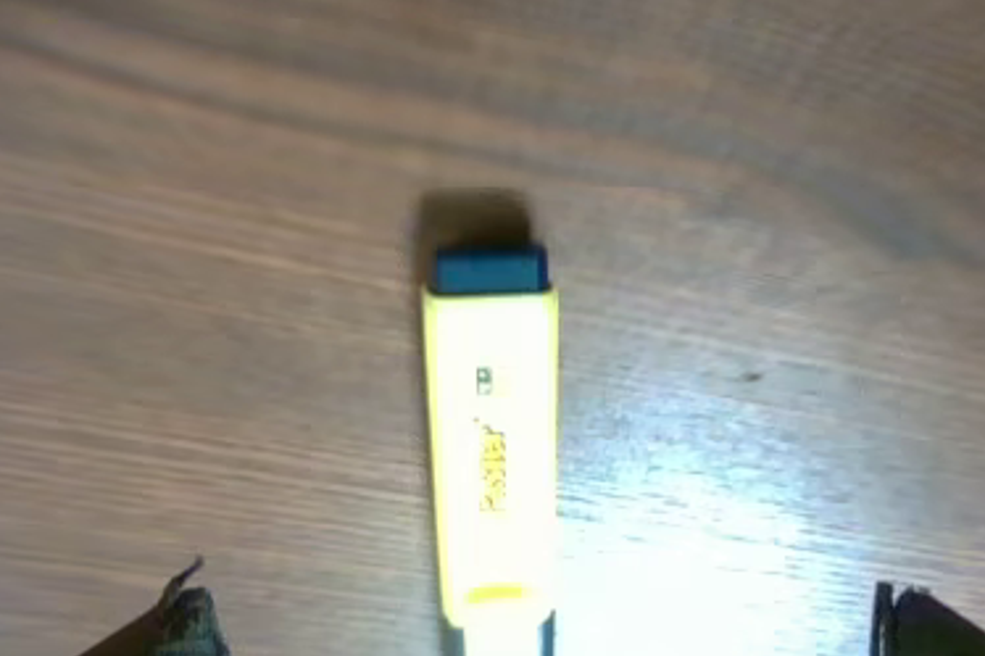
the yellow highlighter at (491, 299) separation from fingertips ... 7.6 cm
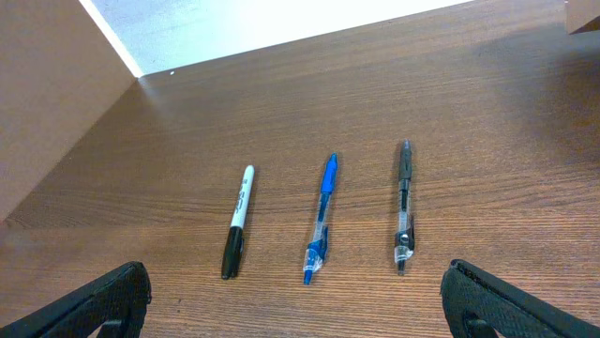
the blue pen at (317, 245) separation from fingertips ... 16.0 cm
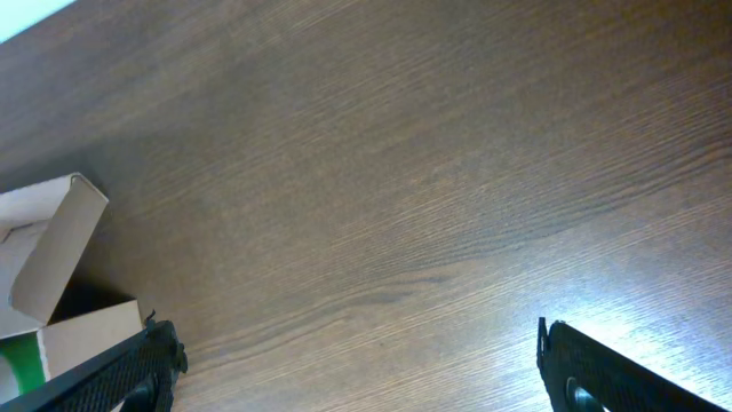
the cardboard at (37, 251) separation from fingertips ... 32.4 cm
